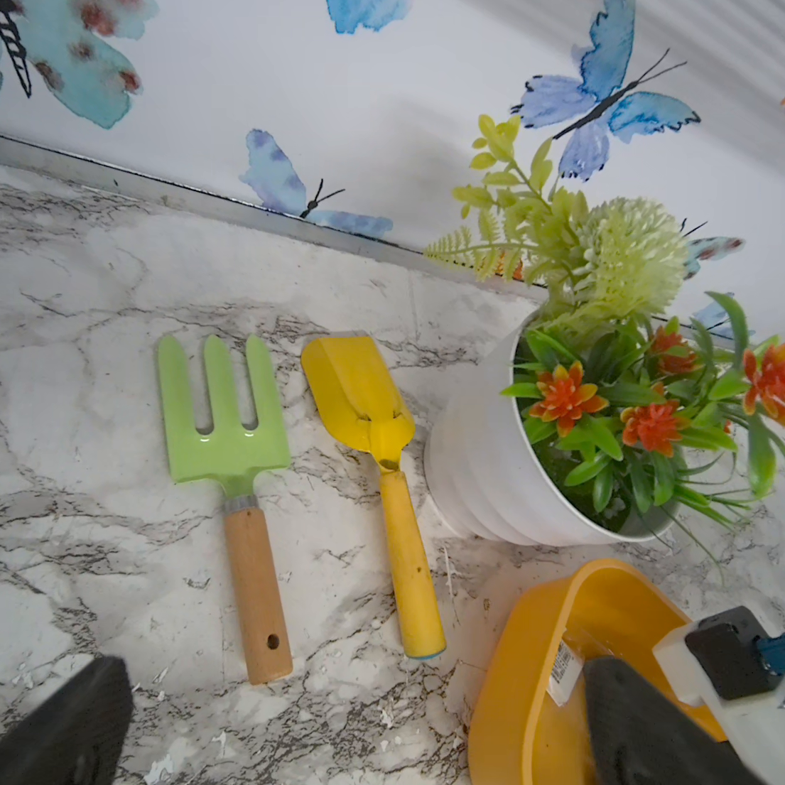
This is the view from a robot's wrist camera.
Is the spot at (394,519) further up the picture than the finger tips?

Yes.

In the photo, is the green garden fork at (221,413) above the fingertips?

Yes.

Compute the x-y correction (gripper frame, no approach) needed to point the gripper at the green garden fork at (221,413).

It's 8.1 centimeters to the left and 4.7 centimeters down in the gripper's frame.

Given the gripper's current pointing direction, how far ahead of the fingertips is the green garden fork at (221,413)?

19.5 centimeters.

